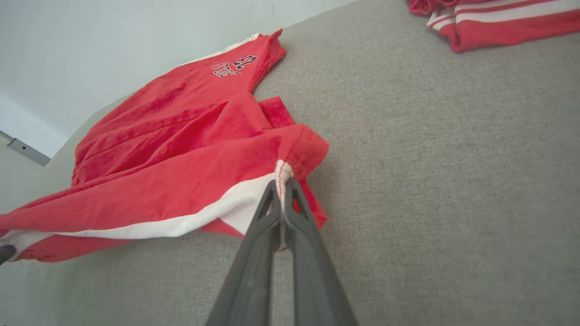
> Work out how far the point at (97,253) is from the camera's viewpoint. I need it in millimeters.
215 millimeters.
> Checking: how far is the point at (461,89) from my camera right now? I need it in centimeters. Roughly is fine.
16 centimeters.
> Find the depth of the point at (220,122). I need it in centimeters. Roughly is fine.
21 centimeters.
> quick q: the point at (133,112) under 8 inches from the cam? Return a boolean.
False
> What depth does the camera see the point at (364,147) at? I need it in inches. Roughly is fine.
6 inches.
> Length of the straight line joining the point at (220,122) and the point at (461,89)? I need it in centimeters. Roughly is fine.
20 centimeters.
